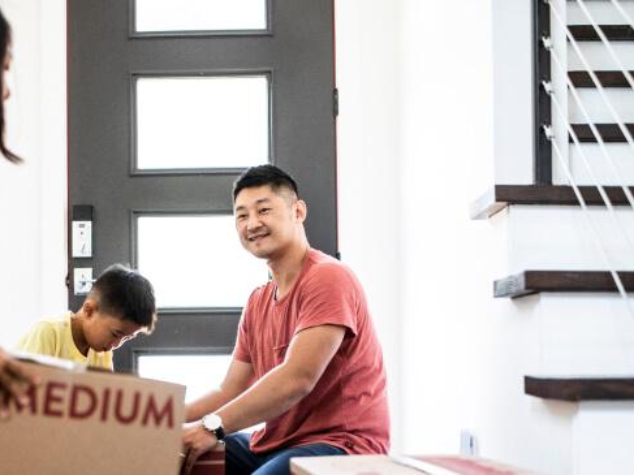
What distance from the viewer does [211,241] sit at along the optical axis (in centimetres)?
355

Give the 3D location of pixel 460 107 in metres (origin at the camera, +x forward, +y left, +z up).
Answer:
(2.75, -0.33, 0.30)

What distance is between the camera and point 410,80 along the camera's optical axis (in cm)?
340

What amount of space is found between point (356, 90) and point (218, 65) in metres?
0.43

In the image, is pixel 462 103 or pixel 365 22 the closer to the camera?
pixel 462 103

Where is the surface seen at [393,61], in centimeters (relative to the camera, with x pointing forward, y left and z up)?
(361, -23, 54)

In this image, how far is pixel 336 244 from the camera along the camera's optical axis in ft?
11.6

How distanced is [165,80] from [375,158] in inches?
27.1

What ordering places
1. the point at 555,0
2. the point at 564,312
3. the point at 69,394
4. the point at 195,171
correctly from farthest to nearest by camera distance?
the point at 195,171 → the point at 555,0 → the point at 564,312 → the point at 69,394

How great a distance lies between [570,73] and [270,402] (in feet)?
2.90

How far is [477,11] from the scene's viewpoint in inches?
100

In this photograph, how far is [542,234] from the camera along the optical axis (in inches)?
83.4

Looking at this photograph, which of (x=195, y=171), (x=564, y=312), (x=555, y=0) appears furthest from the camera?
(x=195, y=171)

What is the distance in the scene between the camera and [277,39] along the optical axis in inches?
142

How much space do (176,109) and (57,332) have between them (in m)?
1.28

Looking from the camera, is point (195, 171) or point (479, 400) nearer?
point (479, 400)

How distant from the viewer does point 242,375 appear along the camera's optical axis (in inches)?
105

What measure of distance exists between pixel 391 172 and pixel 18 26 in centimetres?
123

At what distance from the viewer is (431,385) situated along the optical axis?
3136 mm

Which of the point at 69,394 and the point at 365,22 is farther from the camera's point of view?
the point at 365,22

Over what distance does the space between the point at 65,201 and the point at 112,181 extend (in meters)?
0.15

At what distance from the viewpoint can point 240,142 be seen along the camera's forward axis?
360cm

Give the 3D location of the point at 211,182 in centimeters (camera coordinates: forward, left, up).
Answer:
(355, 32, 17)
